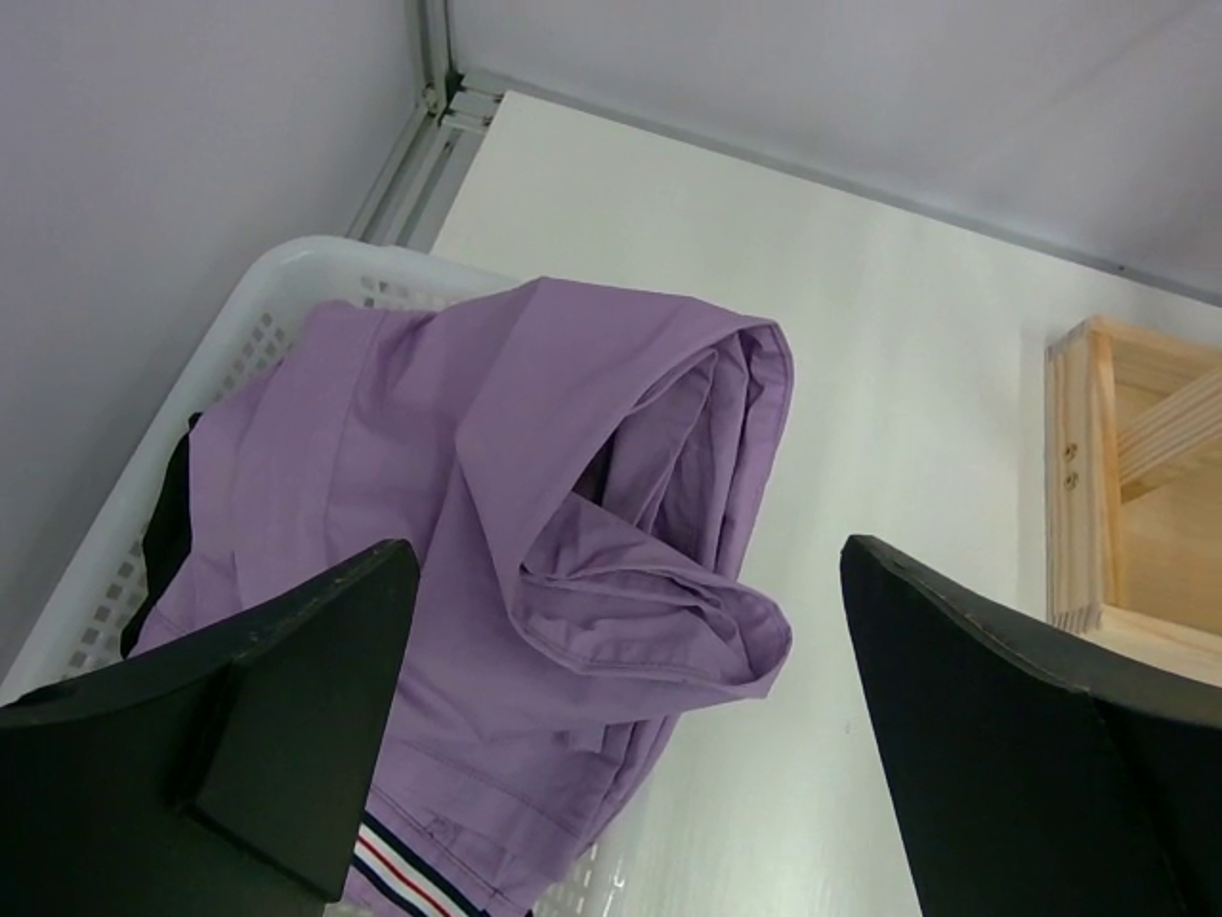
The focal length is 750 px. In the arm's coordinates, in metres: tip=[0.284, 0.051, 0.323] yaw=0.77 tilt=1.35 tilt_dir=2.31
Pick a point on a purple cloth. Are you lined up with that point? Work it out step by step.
Purple cloth: at (579, 621)
Going straight down, the gripper lands at: (576, 675)
Gap right in the image ~ 0.000 m
Gap up in the image ~ 0.021 m
Image right, in the arm's axes = (cos(yaw), sin(yaw)) = (cos(0.77), sin(0.77)) = (0.718, 0.696)
Image up, in the arm's axes = (-sin(yaw), cos(yaw)) = (-0.696, 0.718)
Move = gap right * image right + gap up * image up = 0.000 * (0.718, 0.696) + 0.021 * (-0.696, 0.718) = (-0.015, 0.015) m
Target = tip + move = (0.284, 0.051) + (-0.015, 0.015) = (0.269, 0.066) m
Distance to move = sqrt((-0.015)**2 + 0.015**2) = 0.021 m
Lined up (within 0.02 m)? 0.021 >= 0.02, so no
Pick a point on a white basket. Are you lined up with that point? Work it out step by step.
White basket: at (298, 276)
Going straight down, the gripper lands at: (576, 675)
Gap right in the image ~ -0.156 m
Gap up in the image ~ 0.228 m
Image right, in the arm's axes = (cos(yaw), sin(yaw)) = (cos(0.77), sin(0.77)) = (0.718, 0.696)
Image up, in the arm's axes = (-sin(yaw), cos(yaw)) = (-0.696, 0.718)
Move = gap right * image right + gap up * image up = -0.156 * (0.718, 0.696) + 0.228 * (-0.696, 0.718) = (-0.271, 0.055) m
Target = tip + move = (0.284, 0.051) + (-0.271, 0.055) = (0.013, 0.106) m
Distance to move = sqrt((-0.271)**2 + 0.055**2) = 0.277 m
Lined up (within 0.02 m)? 0.277 >= 0.02, so no
